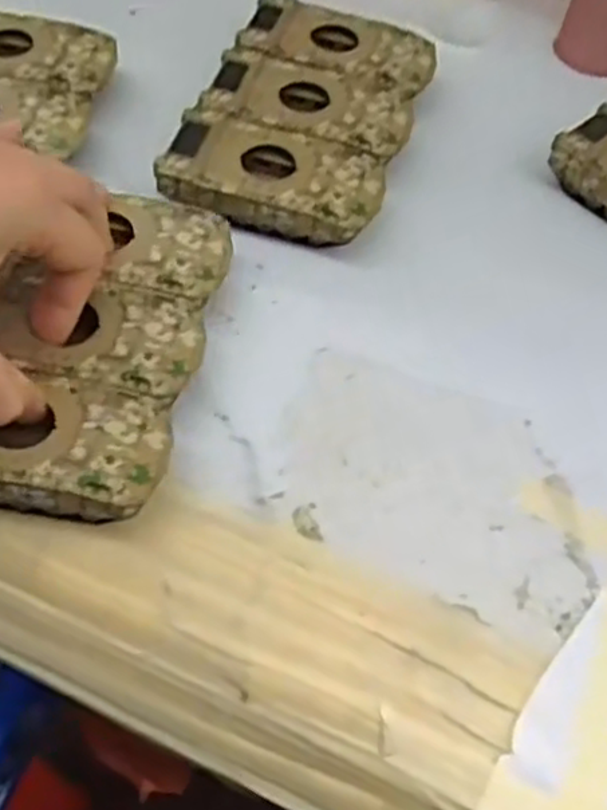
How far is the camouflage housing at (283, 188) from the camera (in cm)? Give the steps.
Edges: (160, 155), (377, 213)
Physical size ≈ 10.2 cm
Apparent size = √((377 − 160)² + (213 − 155)²) = 225 px
Focal length ≈ 890 px
Depth = focal length × physical size ÷ apparent size = 890 × 10.2 ÷ 225 = 40.3 cm
